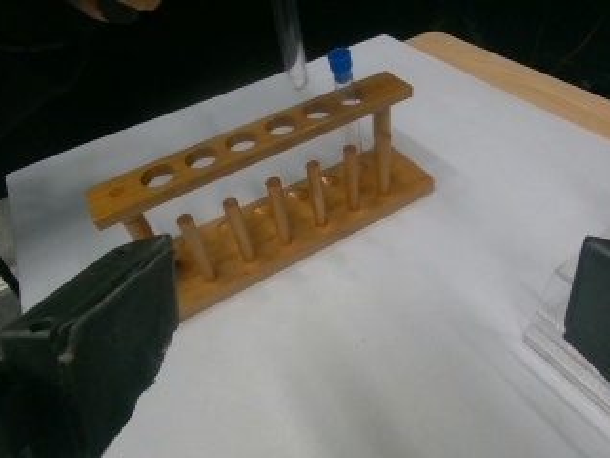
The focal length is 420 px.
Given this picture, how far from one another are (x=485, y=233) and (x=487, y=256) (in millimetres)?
23

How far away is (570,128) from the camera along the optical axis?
1.258ft

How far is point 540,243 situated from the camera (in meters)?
0.297

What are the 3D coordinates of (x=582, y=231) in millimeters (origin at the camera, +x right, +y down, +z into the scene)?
(209, 2, 298)

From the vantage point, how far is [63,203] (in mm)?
409

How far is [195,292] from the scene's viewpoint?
292 mm

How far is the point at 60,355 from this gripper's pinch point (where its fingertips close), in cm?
7.4

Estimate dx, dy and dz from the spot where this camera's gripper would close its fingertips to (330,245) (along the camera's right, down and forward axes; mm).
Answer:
(5, 6, 213)

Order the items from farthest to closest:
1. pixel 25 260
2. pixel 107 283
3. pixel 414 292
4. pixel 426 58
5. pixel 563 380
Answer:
1. pixel 426 58
2. pixel 25 260
3. pixel 414 292
4. pixel 563 380
5. pixel 107 283

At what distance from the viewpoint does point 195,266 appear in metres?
0.308

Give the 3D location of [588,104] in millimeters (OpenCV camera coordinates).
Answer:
(317, -140, 442)

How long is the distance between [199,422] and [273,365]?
0.173 ft

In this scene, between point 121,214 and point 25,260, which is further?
point 25,260

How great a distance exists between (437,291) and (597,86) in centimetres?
152.9

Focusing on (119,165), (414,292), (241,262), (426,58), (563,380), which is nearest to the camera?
(563,380)

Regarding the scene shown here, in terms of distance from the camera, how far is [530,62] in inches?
55.12

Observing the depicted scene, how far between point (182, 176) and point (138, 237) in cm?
5.6

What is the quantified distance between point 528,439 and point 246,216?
24.1 centimetres

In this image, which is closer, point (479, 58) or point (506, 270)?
point (506, 270)

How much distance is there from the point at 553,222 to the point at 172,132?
39.2 centimetres

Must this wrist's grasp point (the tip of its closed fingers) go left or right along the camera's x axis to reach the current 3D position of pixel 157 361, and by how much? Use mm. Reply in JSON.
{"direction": "left", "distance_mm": 44}

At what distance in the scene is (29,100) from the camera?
32.4 cm

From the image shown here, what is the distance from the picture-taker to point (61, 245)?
0.369 meters

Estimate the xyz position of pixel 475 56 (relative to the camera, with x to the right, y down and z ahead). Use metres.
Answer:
(0.234, -0.236, 0.551)

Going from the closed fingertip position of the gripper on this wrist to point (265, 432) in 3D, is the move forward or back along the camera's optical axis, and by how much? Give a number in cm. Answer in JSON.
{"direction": "forward", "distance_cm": 12.2}

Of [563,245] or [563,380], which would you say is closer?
[563,380]

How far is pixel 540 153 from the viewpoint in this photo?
0.365 m
